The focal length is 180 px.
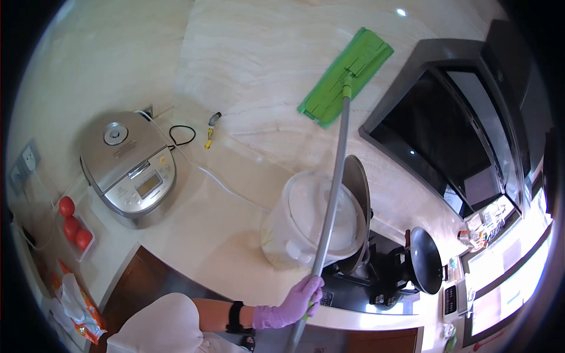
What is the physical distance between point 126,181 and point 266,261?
1.598ft

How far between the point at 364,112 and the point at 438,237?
1.080 m

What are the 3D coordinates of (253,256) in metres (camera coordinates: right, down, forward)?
(-0.094, 0.274, 0.552)

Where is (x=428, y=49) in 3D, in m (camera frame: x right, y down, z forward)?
(0.417, -0.352, 0.286)

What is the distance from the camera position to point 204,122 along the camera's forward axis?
0.781 meters

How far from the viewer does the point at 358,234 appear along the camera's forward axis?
1.517 ft

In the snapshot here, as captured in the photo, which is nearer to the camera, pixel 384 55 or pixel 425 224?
pixel 384 55

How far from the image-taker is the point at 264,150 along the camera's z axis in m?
0.815

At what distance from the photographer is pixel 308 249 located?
0.405 meters

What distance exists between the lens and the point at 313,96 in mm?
581

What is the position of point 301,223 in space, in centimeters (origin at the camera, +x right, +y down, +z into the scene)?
(4.5, 11.6, 41.1)

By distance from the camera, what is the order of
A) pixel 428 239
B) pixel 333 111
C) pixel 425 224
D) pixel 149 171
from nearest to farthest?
pixel 149 171
pixel 333 111
pixel 428 239
pixel 425 224

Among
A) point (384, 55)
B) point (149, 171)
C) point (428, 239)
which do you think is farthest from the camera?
point (428, 239)

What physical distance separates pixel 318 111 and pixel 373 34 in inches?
13.69

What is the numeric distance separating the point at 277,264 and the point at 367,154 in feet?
1.769

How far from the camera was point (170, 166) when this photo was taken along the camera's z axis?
0.431 m

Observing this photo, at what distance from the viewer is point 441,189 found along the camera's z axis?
1.366 meters

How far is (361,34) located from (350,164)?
436 mm

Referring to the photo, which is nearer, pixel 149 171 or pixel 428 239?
pixel 149 171

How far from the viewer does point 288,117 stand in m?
0.687

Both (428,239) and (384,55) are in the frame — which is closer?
(384,55)

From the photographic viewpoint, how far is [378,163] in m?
0.693

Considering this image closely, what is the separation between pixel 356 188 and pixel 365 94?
328mm
